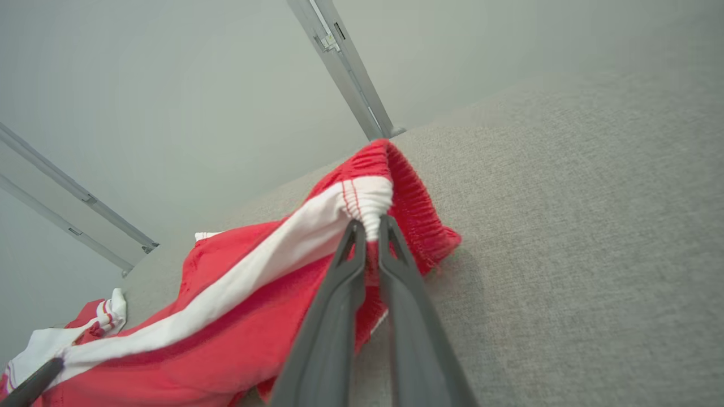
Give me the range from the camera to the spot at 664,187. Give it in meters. Somewhere near 0.15 meters.
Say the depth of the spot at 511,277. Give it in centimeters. It's roughly 15 centimeters from the lens.
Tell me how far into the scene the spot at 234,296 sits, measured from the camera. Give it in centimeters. Looks like 13 centimeters.
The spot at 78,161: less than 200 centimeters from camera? yep
